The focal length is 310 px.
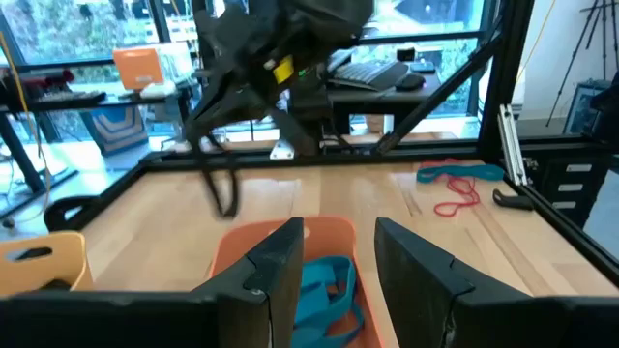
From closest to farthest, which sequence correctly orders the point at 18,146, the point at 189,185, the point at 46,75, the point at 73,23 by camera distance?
the point at 189,185 → the point at 46,75 → the point at 18,146 → the point at 73,23

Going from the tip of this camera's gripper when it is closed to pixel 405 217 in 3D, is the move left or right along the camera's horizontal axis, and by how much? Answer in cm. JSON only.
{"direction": "right", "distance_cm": 13.0}

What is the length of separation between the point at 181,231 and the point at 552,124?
373.6cm

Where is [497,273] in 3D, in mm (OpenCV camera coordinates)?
(216, 112, 363)

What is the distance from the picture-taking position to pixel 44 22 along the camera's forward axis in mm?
2995

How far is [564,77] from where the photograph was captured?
292.1 cm

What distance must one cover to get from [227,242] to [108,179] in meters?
2.843

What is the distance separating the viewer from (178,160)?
2.228ft

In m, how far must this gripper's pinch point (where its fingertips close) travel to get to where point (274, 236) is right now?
0.031

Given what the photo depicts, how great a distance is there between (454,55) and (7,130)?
3895 mm

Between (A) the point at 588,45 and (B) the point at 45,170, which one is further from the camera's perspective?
(A) the point at 588,45

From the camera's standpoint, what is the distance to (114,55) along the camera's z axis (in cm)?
187.4

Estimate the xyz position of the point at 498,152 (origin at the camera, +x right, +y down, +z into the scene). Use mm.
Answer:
(363, -49, 606)

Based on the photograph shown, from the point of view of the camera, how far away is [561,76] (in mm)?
2912

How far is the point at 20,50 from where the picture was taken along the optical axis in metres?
3.099

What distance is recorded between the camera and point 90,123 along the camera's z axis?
116.96 inches

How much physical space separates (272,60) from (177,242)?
306 mm

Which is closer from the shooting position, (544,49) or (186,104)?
(186,104)

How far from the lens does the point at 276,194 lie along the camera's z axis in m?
0.557

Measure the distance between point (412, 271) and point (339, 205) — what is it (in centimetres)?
43.8

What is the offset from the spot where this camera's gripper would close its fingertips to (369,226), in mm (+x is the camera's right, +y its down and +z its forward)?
(74, 53, 347)

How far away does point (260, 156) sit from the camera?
680 millimetres

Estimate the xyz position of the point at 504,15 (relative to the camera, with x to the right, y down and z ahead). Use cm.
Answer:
(31.8, -26.8, 51.3)

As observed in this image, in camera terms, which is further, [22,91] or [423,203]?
[22,91]

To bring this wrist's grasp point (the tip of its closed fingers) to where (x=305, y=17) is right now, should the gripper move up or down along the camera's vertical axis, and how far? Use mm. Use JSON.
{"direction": "up", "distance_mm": 155}

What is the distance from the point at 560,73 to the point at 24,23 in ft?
16.822

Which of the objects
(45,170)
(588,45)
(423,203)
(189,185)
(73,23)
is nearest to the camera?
(423,203)
